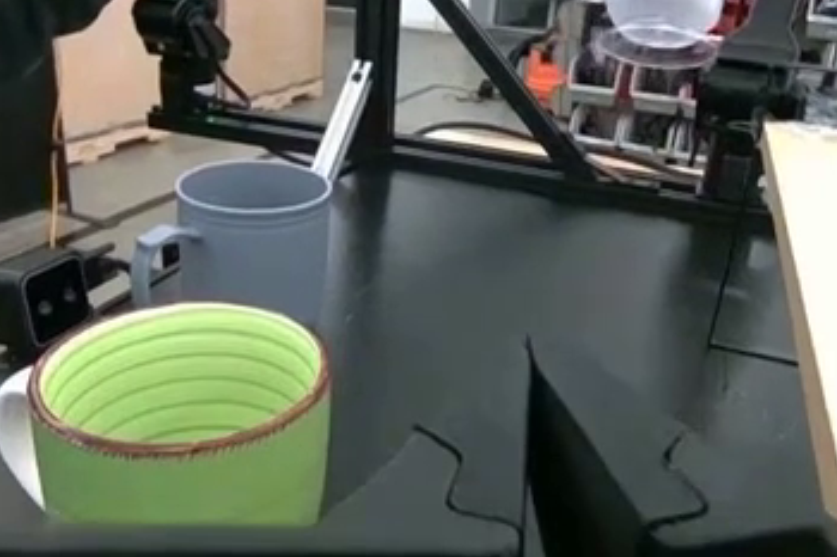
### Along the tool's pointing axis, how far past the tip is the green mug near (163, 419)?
About 13.5 centimetres.

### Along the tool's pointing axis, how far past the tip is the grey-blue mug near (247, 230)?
About 30.1 centimetres.

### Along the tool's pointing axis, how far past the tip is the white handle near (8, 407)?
About 13.5 centimetres.

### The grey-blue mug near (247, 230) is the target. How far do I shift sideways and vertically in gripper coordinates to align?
11.9 centimetres left, 9.4 centimetres down.

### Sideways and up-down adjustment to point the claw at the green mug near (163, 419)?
11.0 centimetres left, 10.3 centimetres down.

